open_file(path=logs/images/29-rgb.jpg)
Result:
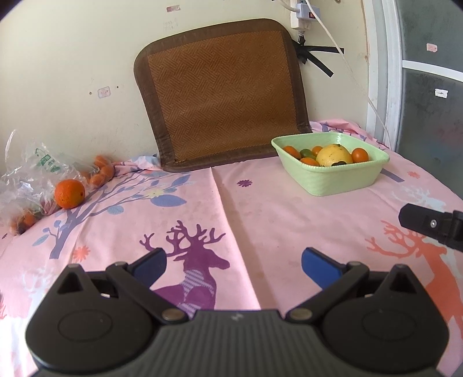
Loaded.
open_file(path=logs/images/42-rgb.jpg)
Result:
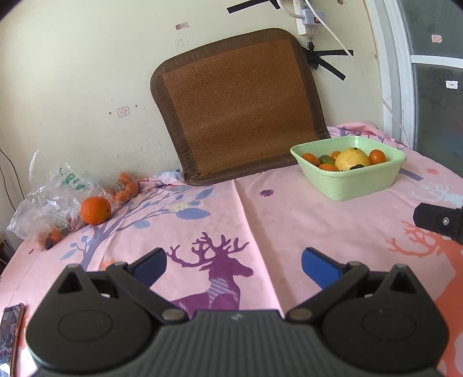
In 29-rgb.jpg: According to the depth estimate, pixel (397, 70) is 38.7 cm from the camera.
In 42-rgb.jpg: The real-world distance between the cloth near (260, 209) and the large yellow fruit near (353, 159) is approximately 16.6 cm.
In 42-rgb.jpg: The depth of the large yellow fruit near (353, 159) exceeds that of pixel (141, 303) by 22.9 cm.
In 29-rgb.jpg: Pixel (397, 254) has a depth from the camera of 18.9 cm.
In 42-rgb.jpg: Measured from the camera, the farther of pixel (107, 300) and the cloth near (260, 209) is the cloth near (260, 209).
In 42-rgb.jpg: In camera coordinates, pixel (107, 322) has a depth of 4.9 cm.
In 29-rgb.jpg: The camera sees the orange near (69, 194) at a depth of 33.8 cm.
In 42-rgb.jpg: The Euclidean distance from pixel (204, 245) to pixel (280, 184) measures 18.6 cm.
